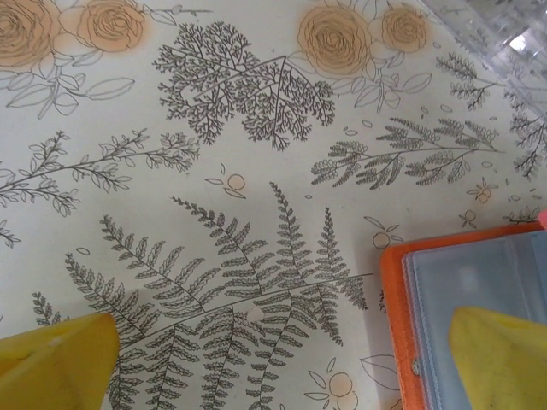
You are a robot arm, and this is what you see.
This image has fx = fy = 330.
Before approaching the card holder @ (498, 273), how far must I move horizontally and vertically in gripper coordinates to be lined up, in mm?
It's 101 mm to the right and 24 mm down.
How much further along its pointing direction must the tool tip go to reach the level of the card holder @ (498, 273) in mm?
55 mm ahead.
